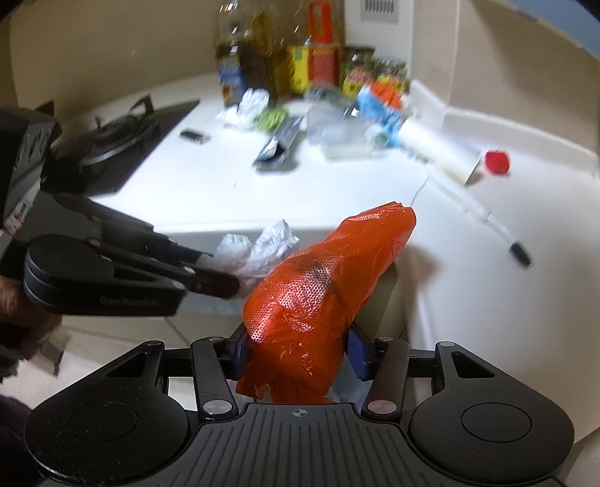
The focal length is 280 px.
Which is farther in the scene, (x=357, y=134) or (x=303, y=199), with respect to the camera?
(x=357, y=134)

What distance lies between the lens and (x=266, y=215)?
281 millimetres

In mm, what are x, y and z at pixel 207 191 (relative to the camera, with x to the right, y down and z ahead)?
(-107, -79, 322)

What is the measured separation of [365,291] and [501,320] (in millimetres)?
150

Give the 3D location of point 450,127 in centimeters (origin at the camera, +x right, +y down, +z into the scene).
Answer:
(24.2, -20.2, 35.8)

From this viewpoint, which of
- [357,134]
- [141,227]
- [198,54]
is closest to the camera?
[141,227]

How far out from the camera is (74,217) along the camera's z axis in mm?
138

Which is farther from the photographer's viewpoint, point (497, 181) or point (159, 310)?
point (497, 181)

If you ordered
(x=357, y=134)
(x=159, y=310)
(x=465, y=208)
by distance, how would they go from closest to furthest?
1. (x=159, y=310)
2. (x=465, y=208)
3. (x=357, y=134)

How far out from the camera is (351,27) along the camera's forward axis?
1.416 feet

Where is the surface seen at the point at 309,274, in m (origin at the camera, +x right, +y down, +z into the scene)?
(0.006, 0.008, 0.124)

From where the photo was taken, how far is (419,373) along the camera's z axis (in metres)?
0.082

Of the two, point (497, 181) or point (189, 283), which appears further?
point (497, 181)

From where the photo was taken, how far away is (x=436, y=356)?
8.0cm

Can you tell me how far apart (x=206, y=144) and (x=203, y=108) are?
228 millimetres

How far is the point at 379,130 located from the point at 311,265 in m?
0.291

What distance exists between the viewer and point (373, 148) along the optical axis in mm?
357

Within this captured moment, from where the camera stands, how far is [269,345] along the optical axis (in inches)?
4.53

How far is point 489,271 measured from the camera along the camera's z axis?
0.212 meters

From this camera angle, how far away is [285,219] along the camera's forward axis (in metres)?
0.275

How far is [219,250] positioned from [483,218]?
0.883 feet

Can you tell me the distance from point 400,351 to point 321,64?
0.549 meters

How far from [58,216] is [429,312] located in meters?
0.265
